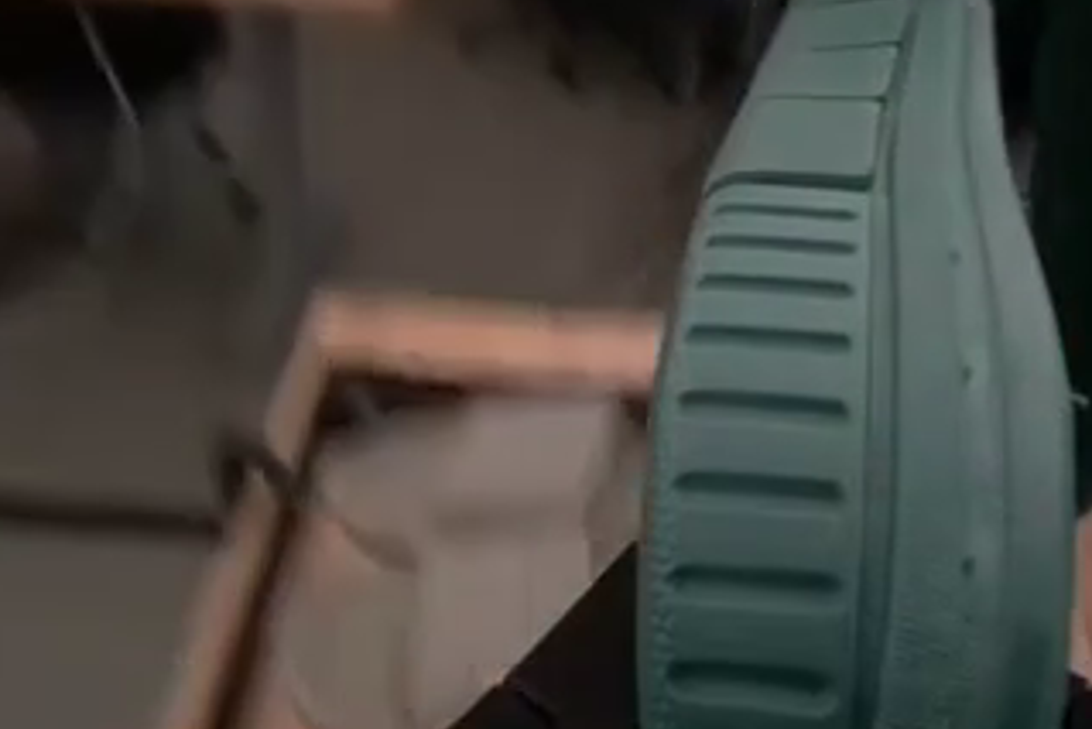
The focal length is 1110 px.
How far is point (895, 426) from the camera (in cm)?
6.5
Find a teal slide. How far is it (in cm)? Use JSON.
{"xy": [932, 320], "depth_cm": 6.9}
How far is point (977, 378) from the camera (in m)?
0.067
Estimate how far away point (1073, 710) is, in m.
0.070
